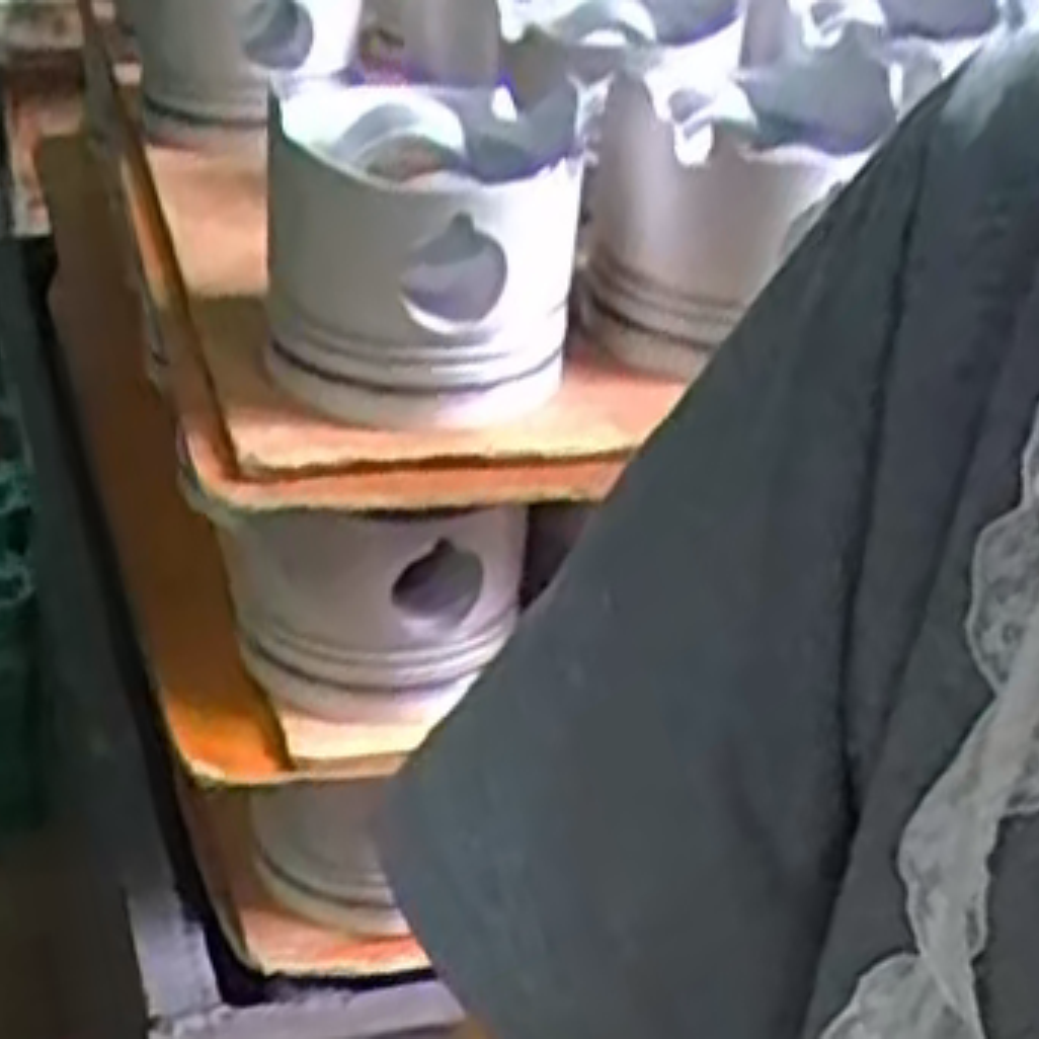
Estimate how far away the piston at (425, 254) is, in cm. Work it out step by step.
Endpoints: (423, 86), (423, 428)
True size: about 10.2 cm
Size in pixels = 428 - 86 = 342 px
Focal length: about 1770 px
Distance from the camera = focal length * true size / size in pixels = 1770 * 10.2 / 342 = 52.8 cm
